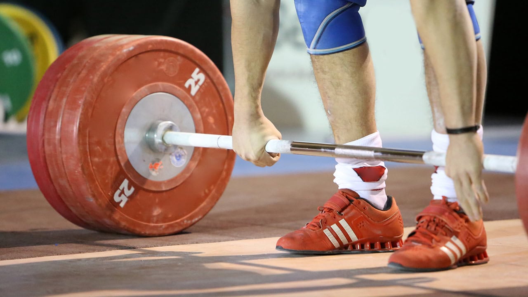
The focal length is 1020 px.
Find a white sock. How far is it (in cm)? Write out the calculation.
Position in the image: (364, 173)
Edges: (355, 140), (376, 207)
Apparent size = √((376 - 355)² + (207 - 140)²) = 70 px
Actual size ≈ 15.1 cm
Depth = focal length × actual size / apparent size = 1020 × 15.1 / 70 = 220.0 cm
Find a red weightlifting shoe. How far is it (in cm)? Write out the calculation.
Position in the image: (348, 227)
Edges: (277, 241), (401, 219)
Apparent size = √((401 - 277)² + (241 - 219)²) = 126 px
Actual size ≈ 27.0 cm
Depth = focal length × actual size / apparent size = 1020 × 27.0 / 126 = 218.6 cm
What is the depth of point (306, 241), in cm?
214.2
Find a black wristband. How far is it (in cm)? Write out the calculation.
Position in the image: (463, 130)
Edges: (446, 131), (480, 128)
Apparent size = √((480 - 446)² + (131 - 128)²) = 34 px
Actual size ≈ 6.1 cm
Depth = focal length × actual size / apparent size = 1020 × 6.1 / 34 = 183.0 cm
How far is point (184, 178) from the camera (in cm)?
248.6
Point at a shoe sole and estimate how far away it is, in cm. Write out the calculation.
Position in the image: (334, 251)
Edges: (275, 249), (399, 248)
Apparent size = √((399 - 275)² + (249 - 248)²) = 124 px
Actual size ≈ 26.4 cm
Depth = focal length × actual size / apparent size = 1020 × 26.4 / 124 = 217.2 cm
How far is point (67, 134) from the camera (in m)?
2.294
